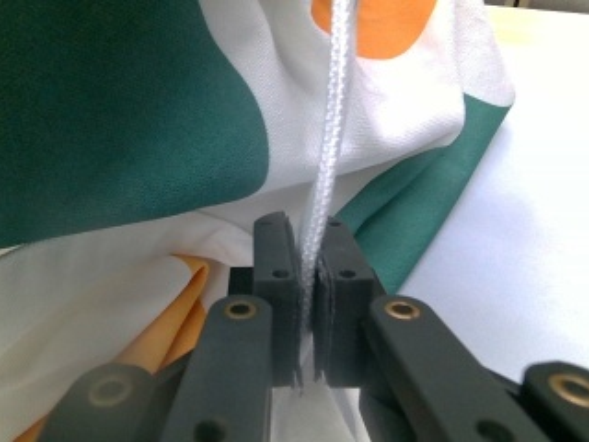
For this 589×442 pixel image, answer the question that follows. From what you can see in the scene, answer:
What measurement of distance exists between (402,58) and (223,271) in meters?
0.118

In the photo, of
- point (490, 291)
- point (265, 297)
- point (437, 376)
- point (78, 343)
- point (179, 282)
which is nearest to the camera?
point (437, 376)

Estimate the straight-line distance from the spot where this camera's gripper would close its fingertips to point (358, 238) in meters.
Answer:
0.074

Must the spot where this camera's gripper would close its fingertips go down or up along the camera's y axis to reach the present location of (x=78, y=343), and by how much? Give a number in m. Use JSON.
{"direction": "down", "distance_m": 0.029}

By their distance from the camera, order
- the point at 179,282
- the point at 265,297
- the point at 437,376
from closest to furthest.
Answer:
the point at 437,376, the point at 265,297, the point at 179,282

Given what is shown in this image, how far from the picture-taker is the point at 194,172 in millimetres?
85

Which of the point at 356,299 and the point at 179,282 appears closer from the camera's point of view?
the point at 356,299

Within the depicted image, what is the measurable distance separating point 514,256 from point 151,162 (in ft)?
0.569

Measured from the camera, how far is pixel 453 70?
7.12 inches

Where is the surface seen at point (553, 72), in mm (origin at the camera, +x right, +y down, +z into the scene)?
(164, -95, 269)

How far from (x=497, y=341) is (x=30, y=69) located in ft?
0.595

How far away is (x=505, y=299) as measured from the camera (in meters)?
0.181

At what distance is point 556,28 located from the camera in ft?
1.091

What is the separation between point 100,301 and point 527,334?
164 mm

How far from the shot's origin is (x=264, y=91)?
11.6 cm

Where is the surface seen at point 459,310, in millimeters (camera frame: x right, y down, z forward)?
(71, 39, 179)

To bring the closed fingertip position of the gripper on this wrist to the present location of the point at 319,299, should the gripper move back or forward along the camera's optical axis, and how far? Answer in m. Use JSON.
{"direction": "back", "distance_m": 0.025}

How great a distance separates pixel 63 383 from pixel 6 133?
77 millimetres

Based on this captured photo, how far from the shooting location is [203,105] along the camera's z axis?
0.084 m

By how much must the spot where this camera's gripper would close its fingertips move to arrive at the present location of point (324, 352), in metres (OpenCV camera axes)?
(0.007, 0.021, -0.028)

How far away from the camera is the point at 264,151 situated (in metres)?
0.099

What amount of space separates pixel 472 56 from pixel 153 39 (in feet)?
0.611

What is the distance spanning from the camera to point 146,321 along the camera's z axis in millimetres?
142

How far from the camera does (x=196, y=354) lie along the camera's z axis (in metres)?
0.060

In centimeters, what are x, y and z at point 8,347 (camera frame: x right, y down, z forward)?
(-6.5, 2.9, 8.5)

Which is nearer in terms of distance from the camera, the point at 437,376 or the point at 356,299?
the point at 437,376
